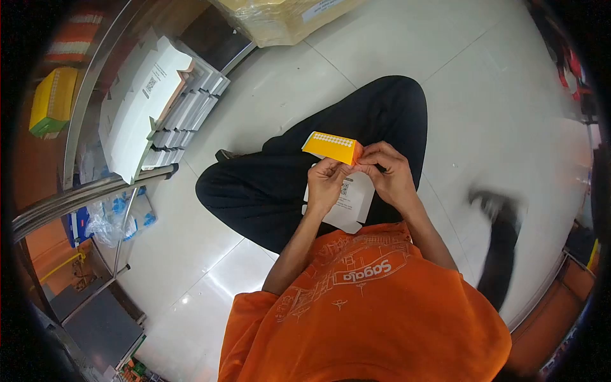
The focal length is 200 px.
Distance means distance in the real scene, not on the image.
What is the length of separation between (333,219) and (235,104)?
495mm

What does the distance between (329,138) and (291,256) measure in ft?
0.766

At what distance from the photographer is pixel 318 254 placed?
0.429 meters

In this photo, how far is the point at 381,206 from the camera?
39.8cm

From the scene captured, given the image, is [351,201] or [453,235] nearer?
[351,201]

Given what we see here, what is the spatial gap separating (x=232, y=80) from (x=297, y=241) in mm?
619

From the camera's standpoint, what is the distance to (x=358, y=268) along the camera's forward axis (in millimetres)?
287

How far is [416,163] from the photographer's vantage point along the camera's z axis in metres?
0.414

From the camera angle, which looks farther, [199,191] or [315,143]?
[199,191]

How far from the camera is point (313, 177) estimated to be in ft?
1.159

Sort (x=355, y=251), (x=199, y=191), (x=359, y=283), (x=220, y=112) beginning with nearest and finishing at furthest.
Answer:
1. (x=359, y=283)
2. (x=355, y=251)
3. (x=199, y=191)
4. (x=220, y=112)

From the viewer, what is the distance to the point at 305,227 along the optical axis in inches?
14.13

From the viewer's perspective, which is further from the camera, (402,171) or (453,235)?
(453,235)

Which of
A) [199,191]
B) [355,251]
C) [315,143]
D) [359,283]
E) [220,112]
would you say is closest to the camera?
[359,283]

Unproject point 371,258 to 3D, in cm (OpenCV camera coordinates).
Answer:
(9.8, 10.2, 28.4)

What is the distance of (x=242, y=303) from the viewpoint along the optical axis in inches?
12.65

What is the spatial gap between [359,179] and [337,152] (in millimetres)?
117

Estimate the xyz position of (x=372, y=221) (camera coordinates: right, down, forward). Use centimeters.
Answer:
(13.6, 6.2, 40.1)

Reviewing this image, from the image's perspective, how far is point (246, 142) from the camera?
0.571m

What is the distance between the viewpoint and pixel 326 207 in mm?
354

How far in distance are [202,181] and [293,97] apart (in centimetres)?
37.0

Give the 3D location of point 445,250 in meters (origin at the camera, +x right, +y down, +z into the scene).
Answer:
(0.270, 0.115, 0.305)

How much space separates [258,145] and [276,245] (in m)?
0.292
